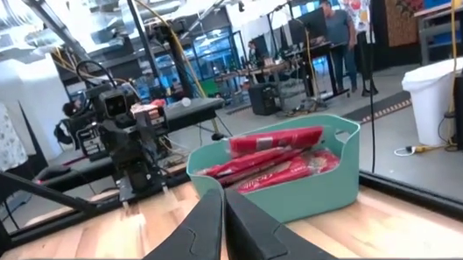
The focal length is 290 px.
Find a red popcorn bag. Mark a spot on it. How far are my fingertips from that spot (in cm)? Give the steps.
Where the fingertips would meet: pixel (226, 198), depth ≈ 10.9 cm
Red popcorn bag: pixel (299, 138), depth ≈ 48.4 cm
Ahead = object depth - fingertip depth = 48.4 - 10.9 = 37.5 cm
Right of the fingertips ≈ 16.2 cm
Down from the fingertips ≈ -3.7 cm
Straight-line distance = sqrt(ahead^2 + right^2 + down^2) = sqrt(37.5^2 + 16.2^2 + (-3.7)^2) = 41.0 cm
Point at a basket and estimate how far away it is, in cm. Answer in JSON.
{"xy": [305, 197], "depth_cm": 42.7}
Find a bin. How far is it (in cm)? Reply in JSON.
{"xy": [428, 81], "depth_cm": 186.6}
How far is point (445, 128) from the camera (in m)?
1.94
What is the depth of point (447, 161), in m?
1.86
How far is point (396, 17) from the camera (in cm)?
356.6
